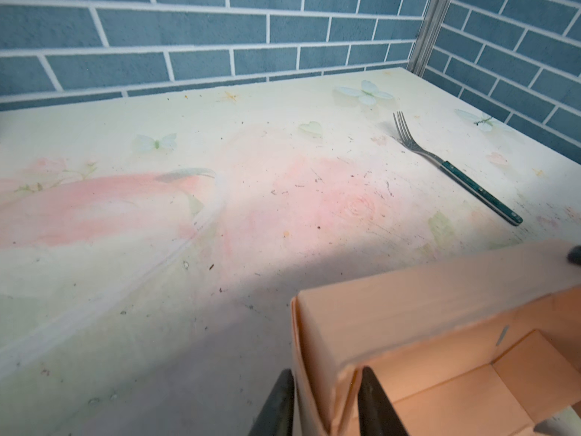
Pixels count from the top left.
Which way to the paper box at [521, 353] from the tool tip, left or right?
Answer:
right
From the fingertips, how far forward (along the gripper axis) is the fork? Answer in inches. Leave out the unit.
Answer:
10.7
Before approaching the fork, how far must I move horizontally and vertically to be lined up? Answer in inches. Leave out the unit. Count right and up as positive.
Answer:
7.2, 0.1
